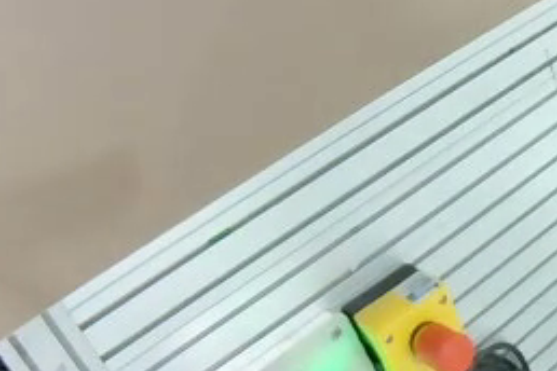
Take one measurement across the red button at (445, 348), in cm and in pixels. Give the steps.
Real size: about 5.1 cm
Edge pixels: (418, 328), (469, 367)
Size in the image = sqrt((469 - 418)^2 + (367 - 328)^2) = 64 px
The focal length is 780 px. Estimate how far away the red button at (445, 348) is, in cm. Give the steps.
Distance = focal length * real size / size in the image = 780 * 5.1 / 64 = 62.2 cm
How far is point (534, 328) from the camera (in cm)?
78.7
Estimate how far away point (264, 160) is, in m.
0.433
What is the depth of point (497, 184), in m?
0.718
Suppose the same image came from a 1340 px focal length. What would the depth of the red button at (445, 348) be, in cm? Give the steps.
Distance = focal length * real size / size in the image = 1340 * 5.1 / 64 = 106.8 cm
